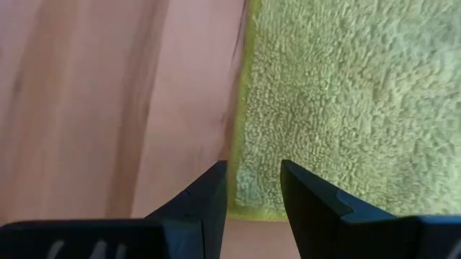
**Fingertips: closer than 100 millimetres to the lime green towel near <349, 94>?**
Yes.

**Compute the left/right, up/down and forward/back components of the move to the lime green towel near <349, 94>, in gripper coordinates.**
Right 50 millimetres; up 31 millimetres; forward 24 millimetres.

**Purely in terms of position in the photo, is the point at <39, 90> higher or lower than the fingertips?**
Higher.

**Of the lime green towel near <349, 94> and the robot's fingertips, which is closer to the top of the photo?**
The lime green towel near <349, 94>.

